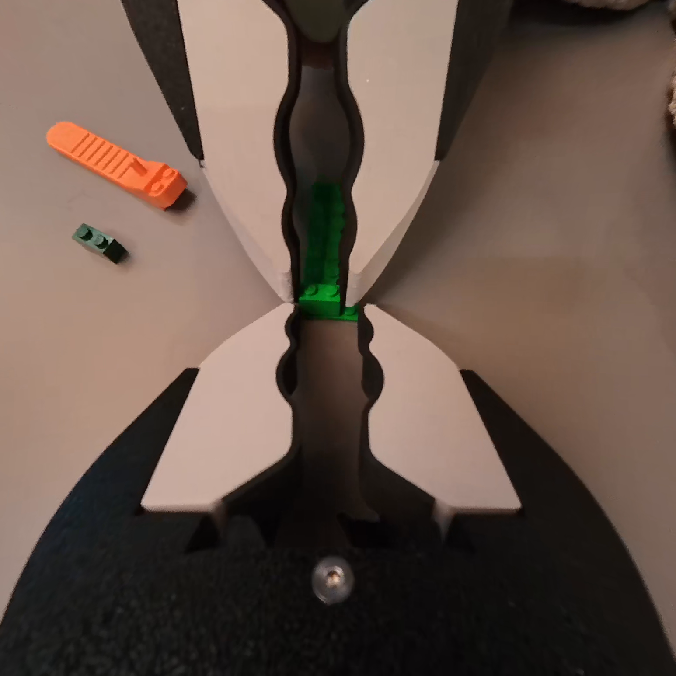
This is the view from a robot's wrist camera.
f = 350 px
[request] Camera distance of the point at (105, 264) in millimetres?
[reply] 149 mm
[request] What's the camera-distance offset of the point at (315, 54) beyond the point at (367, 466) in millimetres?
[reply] 51 mm
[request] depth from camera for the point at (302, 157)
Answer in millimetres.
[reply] 168 mm
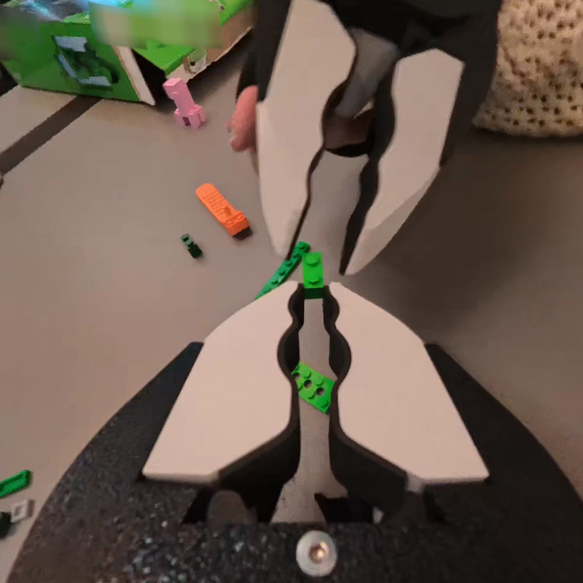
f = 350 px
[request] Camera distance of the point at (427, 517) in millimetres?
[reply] 57 mm
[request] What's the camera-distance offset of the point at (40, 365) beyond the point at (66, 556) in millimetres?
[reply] 180 mm
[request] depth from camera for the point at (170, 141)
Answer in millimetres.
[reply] 365 mm
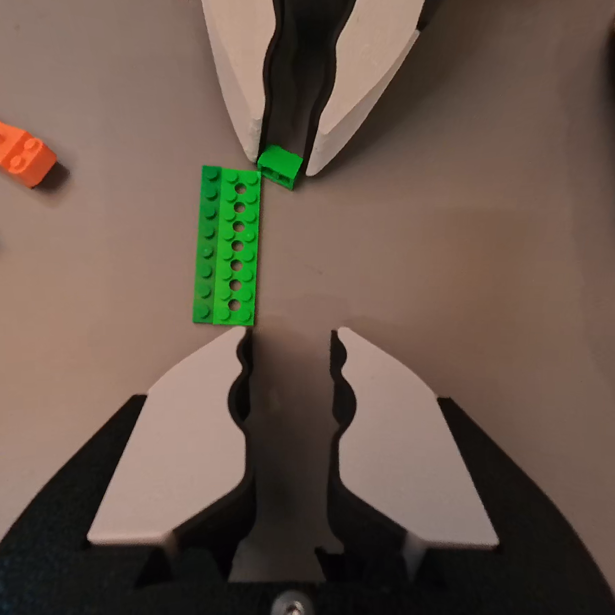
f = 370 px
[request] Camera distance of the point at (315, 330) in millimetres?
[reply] 152 mm
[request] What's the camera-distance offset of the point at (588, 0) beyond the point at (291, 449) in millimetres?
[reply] 76 mm
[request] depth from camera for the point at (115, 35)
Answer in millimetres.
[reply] 169 mm
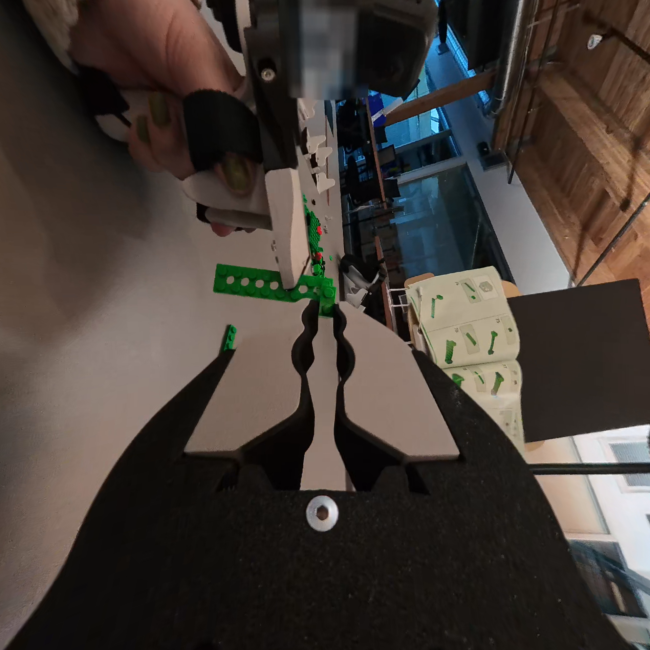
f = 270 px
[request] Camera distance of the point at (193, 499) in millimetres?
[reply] 54 mm
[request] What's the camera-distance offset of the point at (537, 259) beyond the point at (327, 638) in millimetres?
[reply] 3916 mm
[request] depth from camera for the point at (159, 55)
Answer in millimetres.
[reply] 122 mm
